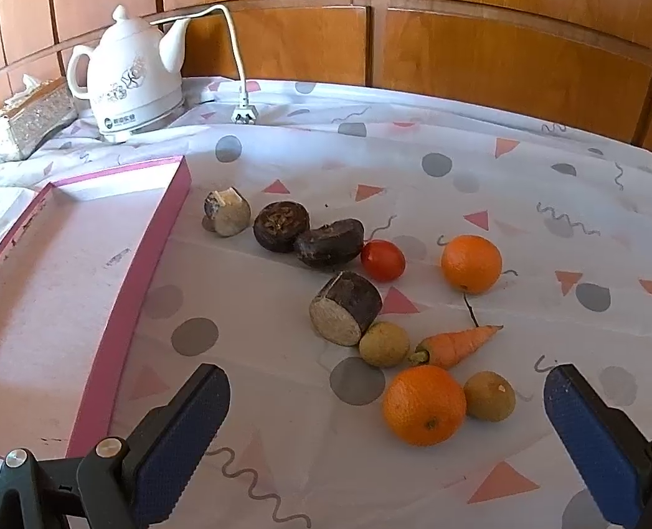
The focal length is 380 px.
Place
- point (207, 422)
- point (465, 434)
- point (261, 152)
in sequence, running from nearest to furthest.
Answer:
point (207, 422)
point (465, 434)
point (261, 152)

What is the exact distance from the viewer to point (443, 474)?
159mm

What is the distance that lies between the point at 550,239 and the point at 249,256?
9.83 inches

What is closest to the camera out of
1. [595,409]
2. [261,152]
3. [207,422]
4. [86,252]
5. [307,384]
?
[595,409]

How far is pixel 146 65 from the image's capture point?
1.456 feet

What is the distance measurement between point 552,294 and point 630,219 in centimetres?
14.7

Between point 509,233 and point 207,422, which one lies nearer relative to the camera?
point 207,422

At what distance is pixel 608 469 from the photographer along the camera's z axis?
5.8 centimetres

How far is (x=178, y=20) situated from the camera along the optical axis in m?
0.439

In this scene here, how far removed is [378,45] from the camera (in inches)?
17.86

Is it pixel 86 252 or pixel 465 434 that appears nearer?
pixel 465 434

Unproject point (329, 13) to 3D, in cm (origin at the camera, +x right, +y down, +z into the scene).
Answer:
(-0.8, -34.0, 44.1)

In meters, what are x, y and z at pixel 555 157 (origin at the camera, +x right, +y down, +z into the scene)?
(0.237, -0.113, 0.337)

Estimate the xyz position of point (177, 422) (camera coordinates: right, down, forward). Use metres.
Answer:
(-0.037, 0.038, 0.083)

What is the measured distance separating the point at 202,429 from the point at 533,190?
0.362 metres

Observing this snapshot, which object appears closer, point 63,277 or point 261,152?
point 63,277

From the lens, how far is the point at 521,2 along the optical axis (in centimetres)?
33.8

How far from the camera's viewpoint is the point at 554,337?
0.706 ft

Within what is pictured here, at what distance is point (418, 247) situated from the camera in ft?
0.950

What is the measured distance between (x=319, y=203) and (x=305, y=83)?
264mm

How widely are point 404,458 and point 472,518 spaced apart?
0.150ft

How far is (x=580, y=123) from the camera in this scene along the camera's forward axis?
404 millimetres

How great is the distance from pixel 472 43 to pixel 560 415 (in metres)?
0.468
